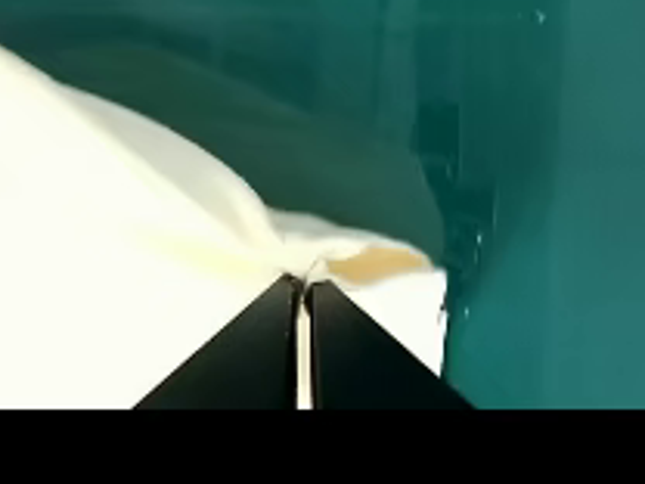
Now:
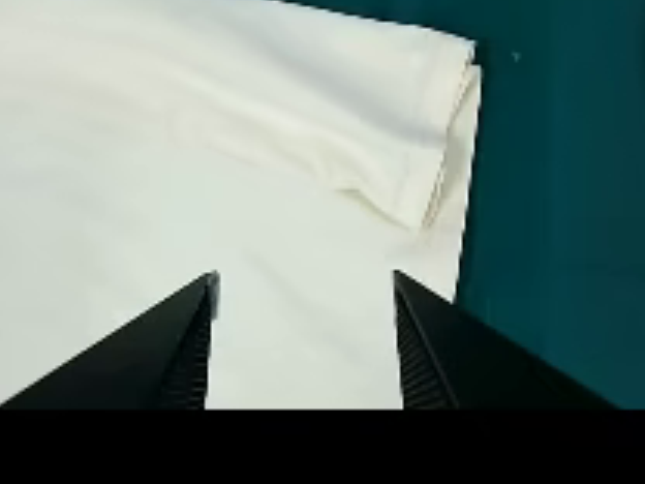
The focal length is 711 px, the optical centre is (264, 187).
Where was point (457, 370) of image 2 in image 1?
on the gripper
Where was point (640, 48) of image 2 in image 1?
out of view
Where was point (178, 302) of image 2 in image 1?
on the gripper
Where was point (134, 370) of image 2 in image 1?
on the gripper
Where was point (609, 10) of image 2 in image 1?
out of view
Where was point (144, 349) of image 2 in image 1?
on the gripper
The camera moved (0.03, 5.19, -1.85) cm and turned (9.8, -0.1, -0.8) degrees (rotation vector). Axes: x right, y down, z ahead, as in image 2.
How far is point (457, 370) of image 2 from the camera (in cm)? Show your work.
Match in image 1: it moves with the camera, so can't triangulate
Estimated depth: about 11.8 cm
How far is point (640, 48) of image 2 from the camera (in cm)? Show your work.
Match in image 1: out of view, so can't triangulate
Estimated depth: about 38.8 cm
